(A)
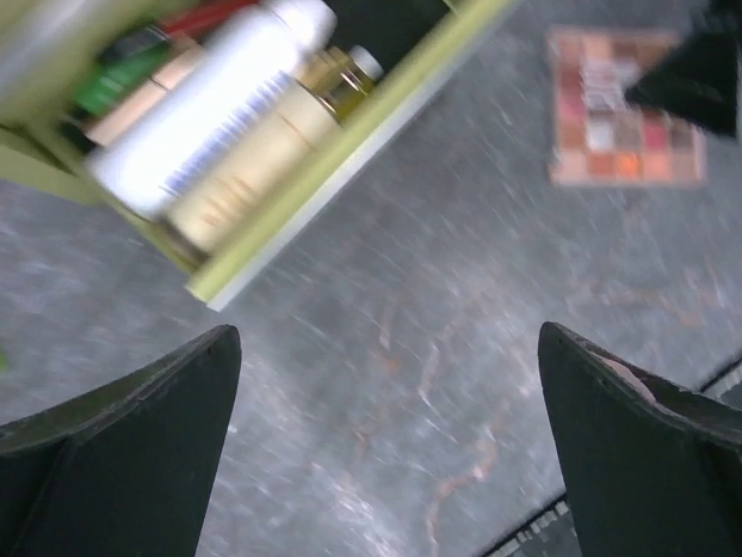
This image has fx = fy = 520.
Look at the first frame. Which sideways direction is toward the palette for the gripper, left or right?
Right.

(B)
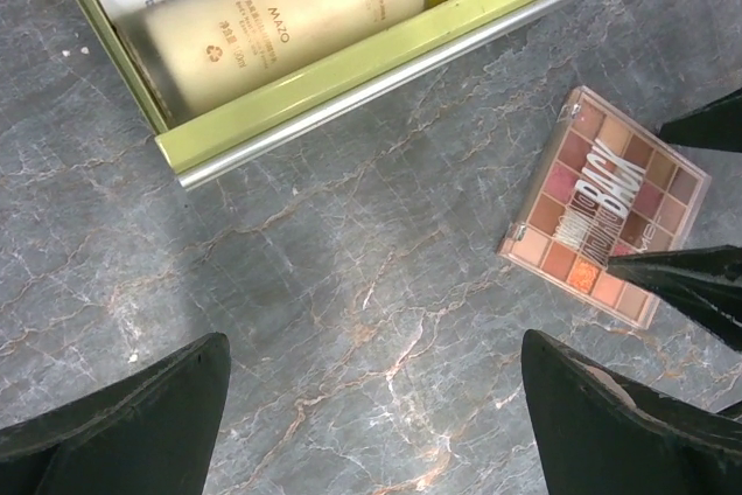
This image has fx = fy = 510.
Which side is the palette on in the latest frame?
Right.

